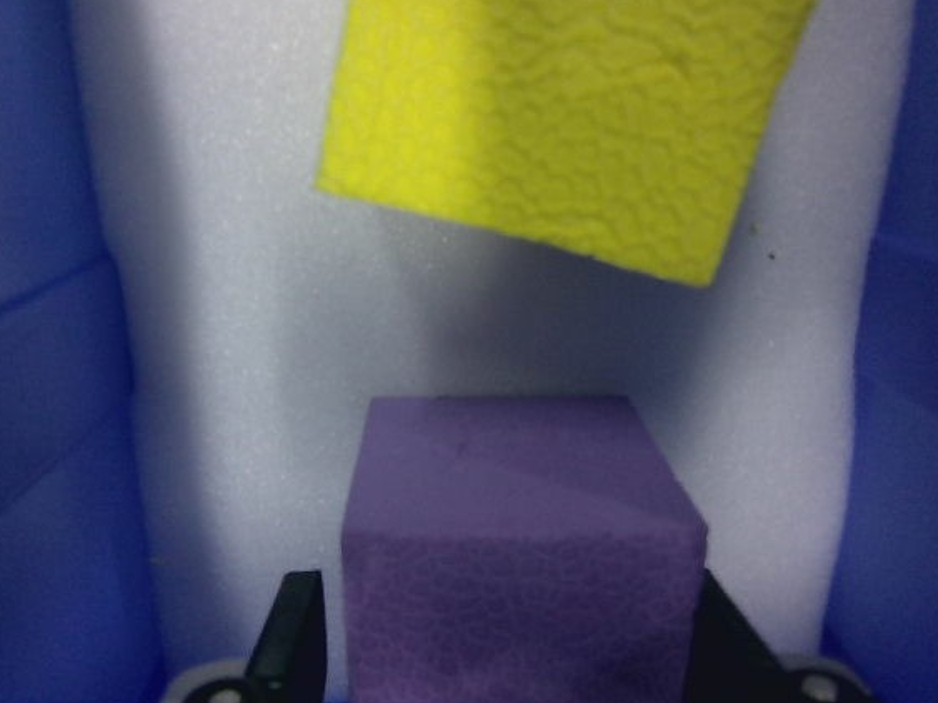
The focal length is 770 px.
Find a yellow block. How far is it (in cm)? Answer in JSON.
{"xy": [558, 85], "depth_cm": 10.1}
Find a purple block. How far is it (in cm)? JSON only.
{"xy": [525, 538], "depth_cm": 12.3}
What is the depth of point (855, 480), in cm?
18.5
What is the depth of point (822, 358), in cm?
17.9
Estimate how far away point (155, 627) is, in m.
0.194
